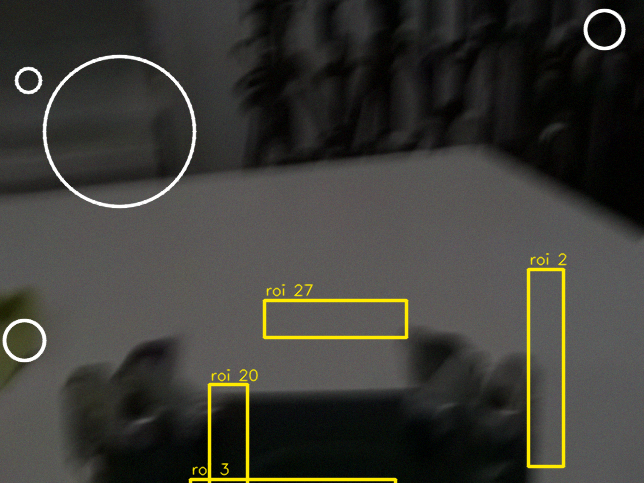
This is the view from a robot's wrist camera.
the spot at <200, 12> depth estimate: 1.52 m
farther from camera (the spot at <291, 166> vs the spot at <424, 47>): The spot at <424, 47>
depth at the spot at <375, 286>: 0.43 m
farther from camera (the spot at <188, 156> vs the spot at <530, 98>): The spot at <188, 156>
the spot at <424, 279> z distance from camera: 0.44 m
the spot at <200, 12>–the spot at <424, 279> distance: 1.34 m
